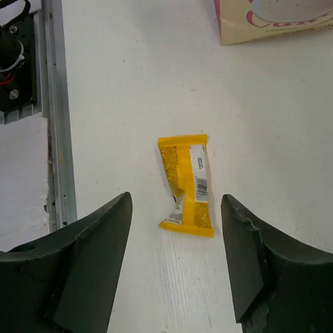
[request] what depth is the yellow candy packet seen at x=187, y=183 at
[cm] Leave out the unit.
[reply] 33.0
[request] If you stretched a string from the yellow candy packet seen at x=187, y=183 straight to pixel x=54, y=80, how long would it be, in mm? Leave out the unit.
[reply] 323
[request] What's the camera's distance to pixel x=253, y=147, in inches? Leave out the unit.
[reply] 13.5
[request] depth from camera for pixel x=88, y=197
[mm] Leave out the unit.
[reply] 395
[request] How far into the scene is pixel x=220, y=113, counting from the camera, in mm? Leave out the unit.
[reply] 372
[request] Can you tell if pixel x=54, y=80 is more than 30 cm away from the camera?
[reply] Yes
